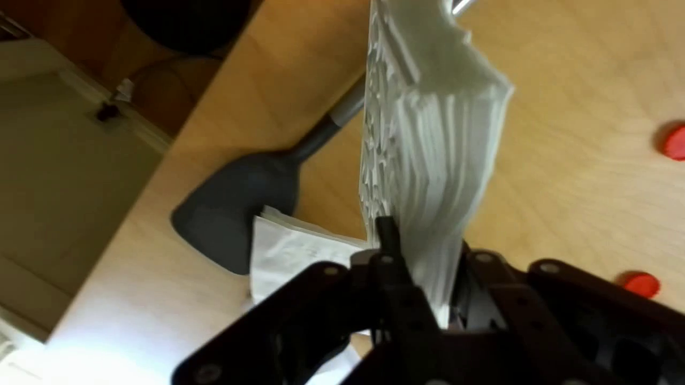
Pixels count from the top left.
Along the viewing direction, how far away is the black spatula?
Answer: around 379 mm
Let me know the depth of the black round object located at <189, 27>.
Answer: around 1006 mm
